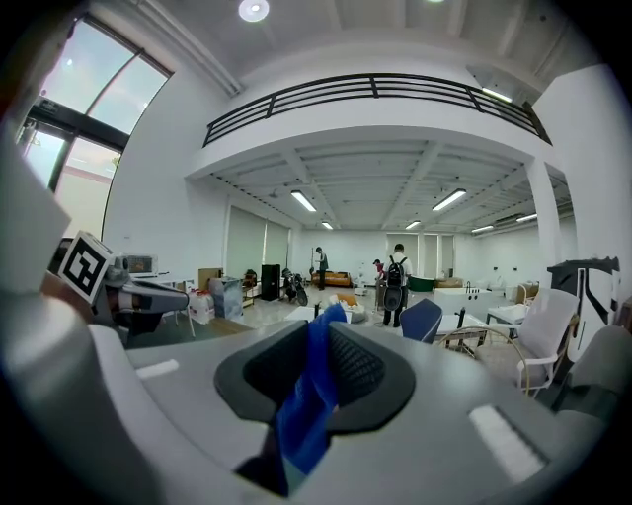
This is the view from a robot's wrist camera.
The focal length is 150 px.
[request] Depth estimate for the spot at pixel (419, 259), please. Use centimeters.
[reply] About 471.6 cm
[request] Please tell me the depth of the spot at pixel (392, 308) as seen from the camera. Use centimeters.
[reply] About 250.4 cm
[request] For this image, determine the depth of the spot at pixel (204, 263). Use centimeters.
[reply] About 267.9 cm
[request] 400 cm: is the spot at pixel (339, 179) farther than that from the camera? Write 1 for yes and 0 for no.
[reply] 0
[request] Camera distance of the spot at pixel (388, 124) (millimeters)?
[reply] About 1124 mm
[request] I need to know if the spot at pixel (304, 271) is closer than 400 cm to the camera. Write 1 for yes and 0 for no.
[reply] 0
